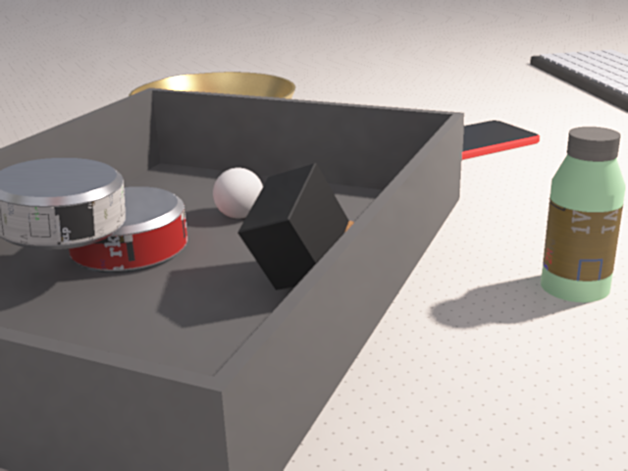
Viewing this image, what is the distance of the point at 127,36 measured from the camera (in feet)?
4.681

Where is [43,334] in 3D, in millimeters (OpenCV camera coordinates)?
(-163, 59, 460)

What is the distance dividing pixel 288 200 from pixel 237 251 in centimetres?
9.9

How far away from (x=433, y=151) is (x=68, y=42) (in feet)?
3.428

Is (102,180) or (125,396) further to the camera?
(102,180)

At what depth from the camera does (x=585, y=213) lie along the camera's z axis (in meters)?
0.458

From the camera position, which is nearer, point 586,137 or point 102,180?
point 586,137

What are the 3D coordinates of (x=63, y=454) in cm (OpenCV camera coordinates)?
(-11.0, 9.6, 33.4)

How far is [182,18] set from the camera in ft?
5.311

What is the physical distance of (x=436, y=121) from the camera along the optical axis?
620mm

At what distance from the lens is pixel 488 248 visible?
1.828 ft

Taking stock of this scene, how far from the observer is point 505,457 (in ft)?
1.162

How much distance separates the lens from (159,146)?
73.8cm

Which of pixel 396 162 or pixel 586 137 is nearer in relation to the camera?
pixel 586 137

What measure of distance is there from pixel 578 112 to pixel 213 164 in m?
0.434

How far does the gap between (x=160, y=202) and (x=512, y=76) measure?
657 millimetres

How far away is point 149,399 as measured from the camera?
298mm
